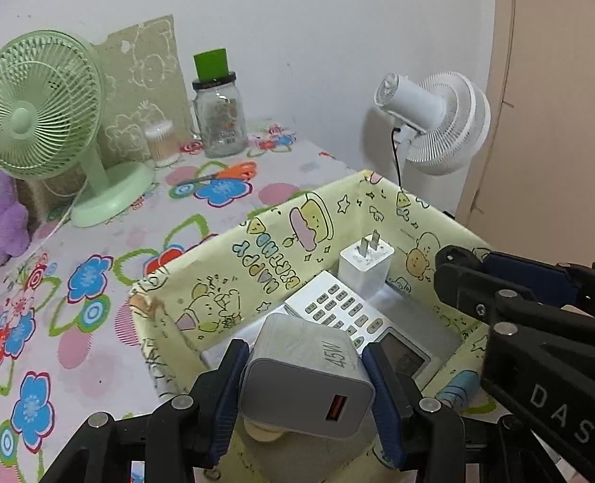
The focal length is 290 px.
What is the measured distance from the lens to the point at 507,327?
60 millimetres

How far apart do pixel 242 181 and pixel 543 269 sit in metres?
0.380

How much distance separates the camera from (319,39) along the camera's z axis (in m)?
0.550

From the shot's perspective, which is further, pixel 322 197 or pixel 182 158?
pixel 182 158

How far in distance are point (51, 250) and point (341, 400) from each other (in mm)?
493

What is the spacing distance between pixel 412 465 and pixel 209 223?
33.1cm

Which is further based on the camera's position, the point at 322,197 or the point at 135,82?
the point at 135,82

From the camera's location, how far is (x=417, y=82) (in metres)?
0.743

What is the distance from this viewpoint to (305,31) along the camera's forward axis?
1.721 feet

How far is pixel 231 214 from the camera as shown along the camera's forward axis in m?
0.354

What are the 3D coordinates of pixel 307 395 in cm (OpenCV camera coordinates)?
(0.3, 5.2, 8.9)

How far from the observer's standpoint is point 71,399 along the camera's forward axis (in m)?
0.183

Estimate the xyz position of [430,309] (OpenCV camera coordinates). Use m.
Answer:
(0.106, 0.053, 0.212)

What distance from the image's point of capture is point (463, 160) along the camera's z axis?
1.903ft

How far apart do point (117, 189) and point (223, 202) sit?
0.653 feet

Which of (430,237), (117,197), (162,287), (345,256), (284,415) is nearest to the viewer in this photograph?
(284,415)

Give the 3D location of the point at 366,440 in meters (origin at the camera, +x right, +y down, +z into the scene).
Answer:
(0.046, 0.131, 0.157)

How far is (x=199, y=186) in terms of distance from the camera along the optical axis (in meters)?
0.419

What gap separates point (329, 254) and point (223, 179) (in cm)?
25.3

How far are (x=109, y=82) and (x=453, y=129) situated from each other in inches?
28.00

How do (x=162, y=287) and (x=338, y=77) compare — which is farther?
(x=338, y=77)

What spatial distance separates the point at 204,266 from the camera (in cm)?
17.0

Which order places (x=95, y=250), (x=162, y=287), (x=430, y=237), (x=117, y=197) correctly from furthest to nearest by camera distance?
(x=117, y=197) > (x=95, y=250) > (x=430, y=237) > (x=162, y=287)
